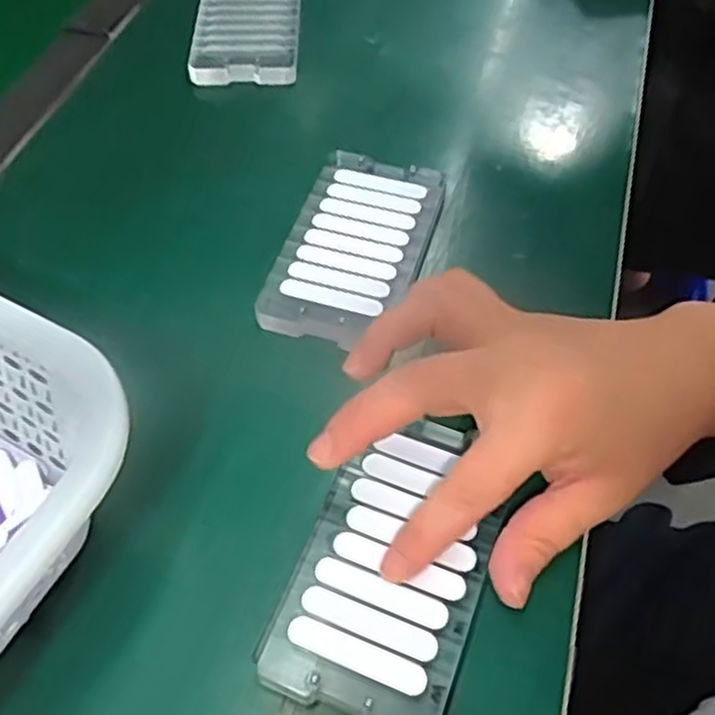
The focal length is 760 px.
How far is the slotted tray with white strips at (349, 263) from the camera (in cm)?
38.5
